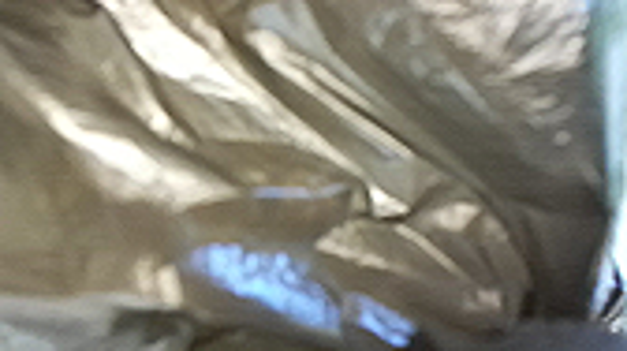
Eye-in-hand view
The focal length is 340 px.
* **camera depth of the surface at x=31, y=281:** 4.2 inches
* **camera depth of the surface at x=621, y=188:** 5.0 inches
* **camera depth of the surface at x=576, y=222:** 5.4 inches
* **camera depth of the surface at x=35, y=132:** 5.9 inches
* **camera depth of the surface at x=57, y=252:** 4.4 inches
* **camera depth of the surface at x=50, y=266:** 4.3 inches
